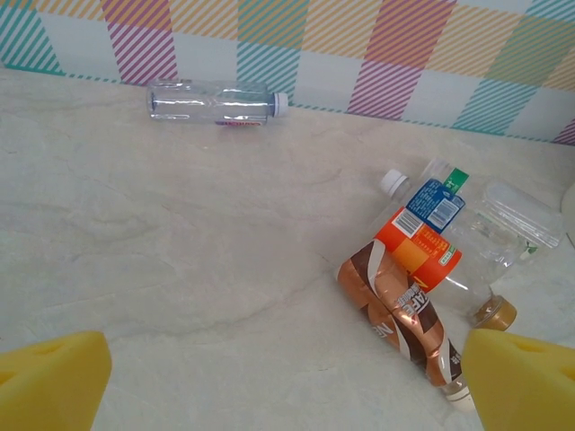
Q: Give an estimate of the distance between the spot at pixel (x=296, y=290) and the orange-and-blue-labelled bottle at (x=422, y=238).
A: Looks like 5 inches.
Q: In this picture, how far from the camera is the orange-and-blue-labelled bottle at (x=422, y=238)?
A: About 14 inches from the camera.
Q: i need the depth for the brown-labelled bottle at (x=400, y=311)
A: It's about 12 inches away.
Q: What's the z-distance of the spot at pixel (x=432, y=293) from the camera?
A: That's 14 inches.
Q: What's the z-distance of the spot at pixel (x=539, y=52) from the camera?
A: It's 18 inches away.
